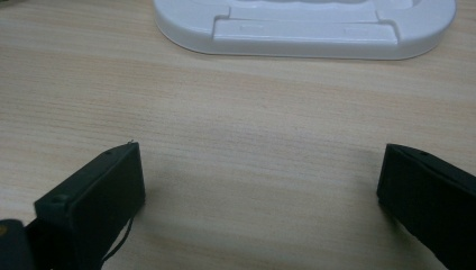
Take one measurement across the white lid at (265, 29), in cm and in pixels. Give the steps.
True size ~ 14.7 cm
Endpoints: (161, 29), (445, 29)
Apparent size = 445 - 161 = 284 px
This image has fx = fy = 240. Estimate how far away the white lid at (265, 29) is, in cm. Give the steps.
Distance = focal length * true size / apparent size = 240 * 14.7 / 284 = 12.4 cm
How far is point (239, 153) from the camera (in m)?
0.105
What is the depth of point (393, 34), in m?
0.123
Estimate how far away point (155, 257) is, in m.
0.087
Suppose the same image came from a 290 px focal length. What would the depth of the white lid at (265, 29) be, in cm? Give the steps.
Distance = focal length * true size / apparent size = 290 * 14.7 / 284 = 15.0 cm
